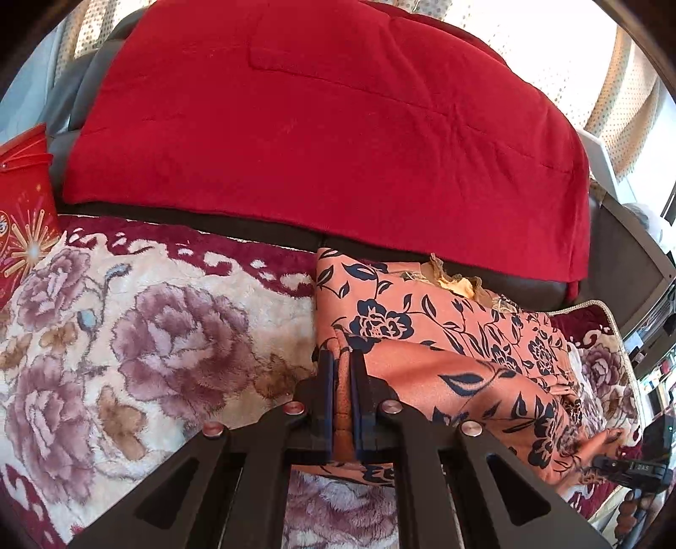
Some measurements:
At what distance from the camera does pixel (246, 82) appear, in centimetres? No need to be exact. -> Around 31 centimetres.
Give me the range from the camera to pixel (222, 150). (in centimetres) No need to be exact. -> 34 centimetres.
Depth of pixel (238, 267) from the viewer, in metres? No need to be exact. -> Pixel (238, 267) sits about 0.29 metres away.
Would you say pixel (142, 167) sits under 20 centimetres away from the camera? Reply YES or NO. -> NO.
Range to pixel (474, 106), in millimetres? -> The depth is 362 millimetres.
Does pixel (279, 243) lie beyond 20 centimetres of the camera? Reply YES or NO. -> YES.
